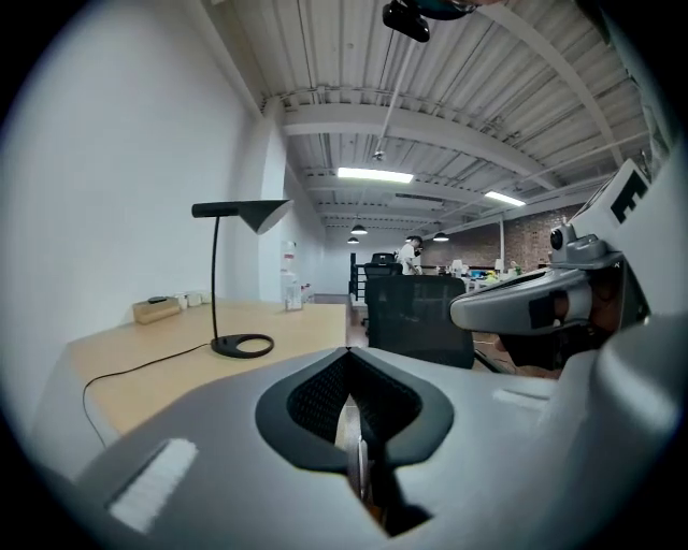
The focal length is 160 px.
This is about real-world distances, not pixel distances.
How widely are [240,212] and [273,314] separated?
57.4 cm

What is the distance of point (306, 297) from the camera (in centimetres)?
332.6

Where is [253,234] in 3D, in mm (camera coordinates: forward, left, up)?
(1347, 834, 316)

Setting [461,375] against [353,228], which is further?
[353,228]

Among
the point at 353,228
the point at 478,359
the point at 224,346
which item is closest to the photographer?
the point at 224,346

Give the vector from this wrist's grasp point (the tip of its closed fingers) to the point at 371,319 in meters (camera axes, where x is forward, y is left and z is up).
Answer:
(0.542, -0.102, -0.156)

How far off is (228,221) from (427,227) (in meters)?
5.37

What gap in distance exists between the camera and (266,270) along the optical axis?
4.955ft

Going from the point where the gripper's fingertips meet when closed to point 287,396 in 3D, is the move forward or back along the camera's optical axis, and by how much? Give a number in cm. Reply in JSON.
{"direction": "back", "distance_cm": 5.6}

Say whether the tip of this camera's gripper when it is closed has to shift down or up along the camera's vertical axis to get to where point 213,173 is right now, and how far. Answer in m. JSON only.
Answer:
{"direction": "up", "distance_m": 0.814}

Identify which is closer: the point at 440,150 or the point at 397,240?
the point at 440,150

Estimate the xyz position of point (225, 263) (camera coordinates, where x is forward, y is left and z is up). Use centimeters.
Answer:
(122.0, 103.4, 4.9)

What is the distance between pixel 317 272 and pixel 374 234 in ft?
6.99

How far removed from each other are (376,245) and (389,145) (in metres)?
3.03

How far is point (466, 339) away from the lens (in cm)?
59.5

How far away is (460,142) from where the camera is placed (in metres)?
1.54

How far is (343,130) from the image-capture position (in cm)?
160.1

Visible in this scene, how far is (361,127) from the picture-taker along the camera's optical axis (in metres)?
1.54

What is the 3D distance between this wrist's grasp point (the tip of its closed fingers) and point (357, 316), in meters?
3.35

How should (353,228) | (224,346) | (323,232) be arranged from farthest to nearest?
(323,232) → (353,228) → (224,346)

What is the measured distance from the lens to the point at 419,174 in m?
3.15

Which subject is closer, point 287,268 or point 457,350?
point 457,350

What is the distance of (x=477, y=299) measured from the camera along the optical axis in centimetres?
9.8

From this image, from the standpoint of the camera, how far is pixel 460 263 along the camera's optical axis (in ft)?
9.29

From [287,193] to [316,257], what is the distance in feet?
8.10

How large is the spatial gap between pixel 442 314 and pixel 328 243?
4.56 meters

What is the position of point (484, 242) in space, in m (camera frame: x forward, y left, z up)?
(3.974, -4.191, 0.818)
